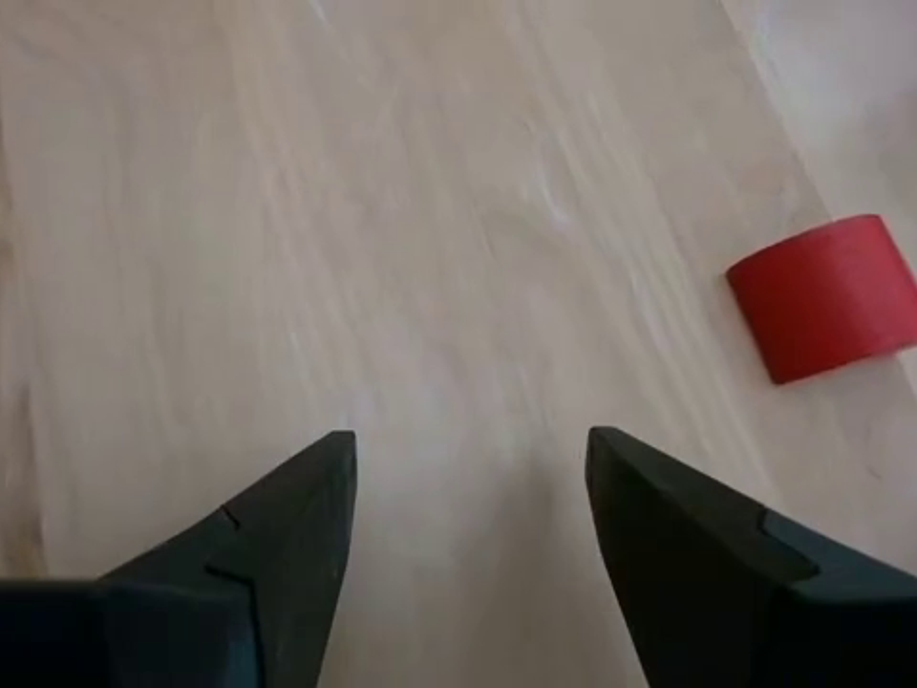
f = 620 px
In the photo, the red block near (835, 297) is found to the right of the gripper.
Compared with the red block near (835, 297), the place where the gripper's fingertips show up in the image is lower.
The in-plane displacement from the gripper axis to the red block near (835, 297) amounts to 78mm to the right and 20mm up.
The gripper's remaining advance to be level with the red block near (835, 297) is 29mm.
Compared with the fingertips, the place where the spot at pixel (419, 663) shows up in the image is lower.
